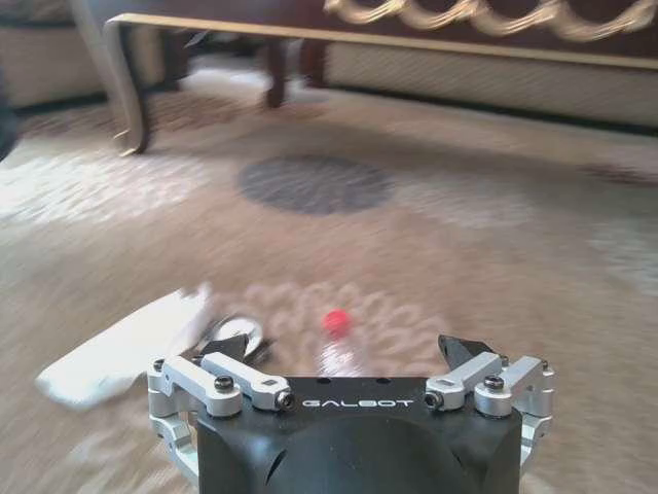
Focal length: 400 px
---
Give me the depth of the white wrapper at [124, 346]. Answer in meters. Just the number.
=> 0.463
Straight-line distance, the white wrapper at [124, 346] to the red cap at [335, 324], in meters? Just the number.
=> 0.246
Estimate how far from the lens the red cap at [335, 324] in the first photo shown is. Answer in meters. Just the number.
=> 0.475
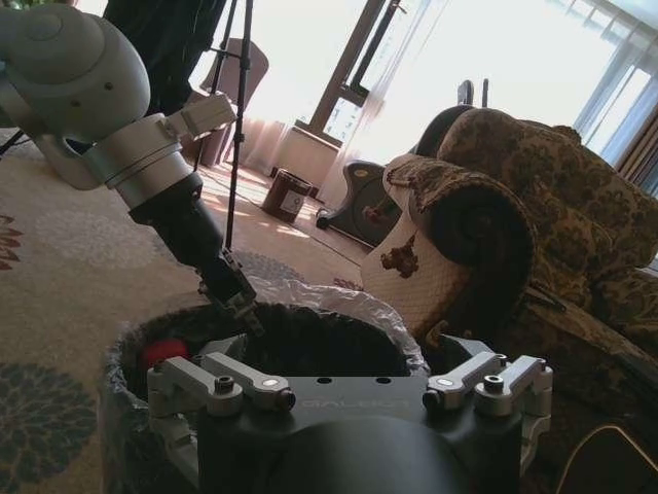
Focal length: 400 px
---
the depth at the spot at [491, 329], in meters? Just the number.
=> 1.025
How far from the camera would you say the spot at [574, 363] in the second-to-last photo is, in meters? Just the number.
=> 0.483
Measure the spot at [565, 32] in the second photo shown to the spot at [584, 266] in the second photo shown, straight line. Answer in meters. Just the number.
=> 2.525
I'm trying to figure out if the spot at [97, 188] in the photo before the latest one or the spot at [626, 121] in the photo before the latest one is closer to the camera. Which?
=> spot at [97, 188] in the photo before the latest one
